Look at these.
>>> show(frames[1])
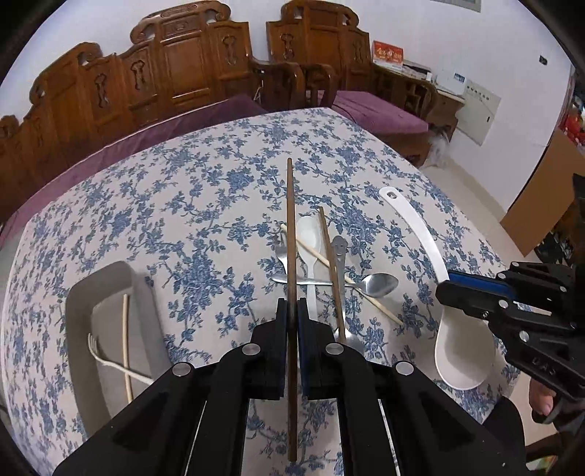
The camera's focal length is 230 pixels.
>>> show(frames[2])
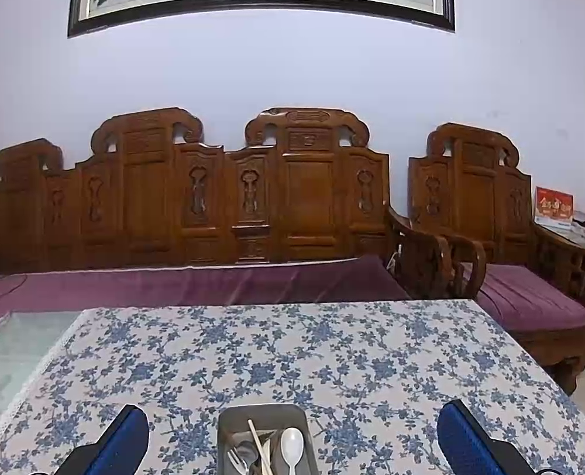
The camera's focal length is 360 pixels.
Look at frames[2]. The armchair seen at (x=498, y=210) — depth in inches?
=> The camera sees the armchair seen at (x=498, y=210) at a depth of 61.6in.
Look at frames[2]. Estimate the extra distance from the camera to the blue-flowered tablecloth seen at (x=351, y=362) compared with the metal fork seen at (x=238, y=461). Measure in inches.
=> From the camera, the blue-flowered tablecloth seen at (x=351, y=362) is more distant than the metal fork seen at (x=238, y=461) by 9.8in.
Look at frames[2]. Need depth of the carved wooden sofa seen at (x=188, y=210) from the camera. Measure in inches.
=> From the look of it, the carved wooden sofa seen at (x=188, y=210) is 58.5in from the camera.
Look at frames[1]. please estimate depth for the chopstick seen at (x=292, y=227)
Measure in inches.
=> The range from the camera to the chopstick seen at (x=292, y=227) is 6.4in.
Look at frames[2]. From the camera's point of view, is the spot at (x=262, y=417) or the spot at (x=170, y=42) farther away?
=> Of the spot at (x=170, y=42) and the spot at (x=262, y=417), the more remote from the camera is the spot at (x=170, y=42).
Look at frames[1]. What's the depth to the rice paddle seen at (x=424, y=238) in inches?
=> The rice paddle seen at (x=424, y=238) has a depth from the camera of 5.3in.
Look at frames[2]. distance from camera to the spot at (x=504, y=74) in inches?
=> In camera coordinates, the spot at (x=504, y=74) has a depth of 58.2in.
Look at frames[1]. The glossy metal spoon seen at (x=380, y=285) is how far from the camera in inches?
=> The glossy metal spoon seen at (x=380, y=285) has a depth from the camera of 9.5in.
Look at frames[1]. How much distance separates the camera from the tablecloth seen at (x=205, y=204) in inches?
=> In camera coordinates, the tablecloth seen at (x=205, y=204) has a depth of 13.2in.
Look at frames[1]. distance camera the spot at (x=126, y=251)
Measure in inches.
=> Seen from the camera, the spot at (x=126, y=251) lies at a depth of 10.9in.
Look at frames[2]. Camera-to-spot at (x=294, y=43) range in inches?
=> Seen from the camera, the spot at (x=294, y=43) lies at a depth of 56.3in.
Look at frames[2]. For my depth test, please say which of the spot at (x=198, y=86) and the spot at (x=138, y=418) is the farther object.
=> Of the spot at (x=198, y=86) and the spot at (x=138, y=418), the one sitting further away is the spot at (x=198, y=86).
